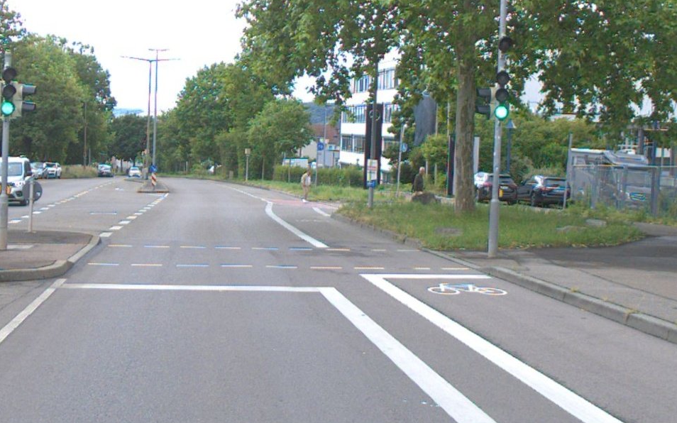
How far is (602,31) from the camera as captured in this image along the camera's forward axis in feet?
82.2

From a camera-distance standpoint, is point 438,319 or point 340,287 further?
point 340,287

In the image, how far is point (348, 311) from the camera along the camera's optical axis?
488 inches

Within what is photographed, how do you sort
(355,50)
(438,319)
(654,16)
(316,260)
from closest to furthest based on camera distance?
(438,319) < (316,260) < (654,16) < (355,50)

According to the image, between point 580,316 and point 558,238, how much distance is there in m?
11.5

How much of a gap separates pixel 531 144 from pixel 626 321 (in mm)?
56243

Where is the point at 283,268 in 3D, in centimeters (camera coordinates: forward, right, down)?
(1737, -83, 82)

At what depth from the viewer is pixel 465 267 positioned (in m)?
18.3

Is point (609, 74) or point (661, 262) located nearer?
point (661, 262)

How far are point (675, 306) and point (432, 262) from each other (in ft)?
22.9

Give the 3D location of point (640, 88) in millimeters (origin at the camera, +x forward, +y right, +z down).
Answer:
(27127, 6881, -2702)

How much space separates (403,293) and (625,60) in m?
14.0

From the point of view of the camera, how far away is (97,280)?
49.2 ft

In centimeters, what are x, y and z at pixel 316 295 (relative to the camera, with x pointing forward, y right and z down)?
(1391, -28, 97)

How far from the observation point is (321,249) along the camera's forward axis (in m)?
21.4

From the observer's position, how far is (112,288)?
14.1 m

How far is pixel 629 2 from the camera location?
2348cm

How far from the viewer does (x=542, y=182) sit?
55.6 meters

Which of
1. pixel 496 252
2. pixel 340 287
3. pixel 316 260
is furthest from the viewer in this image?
pixel 496 252

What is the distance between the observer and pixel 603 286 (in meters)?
14.3

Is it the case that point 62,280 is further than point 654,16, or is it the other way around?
point 654,16

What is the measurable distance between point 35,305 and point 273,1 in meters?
16.7

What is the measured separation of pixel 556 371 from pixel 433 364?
0.94 metres
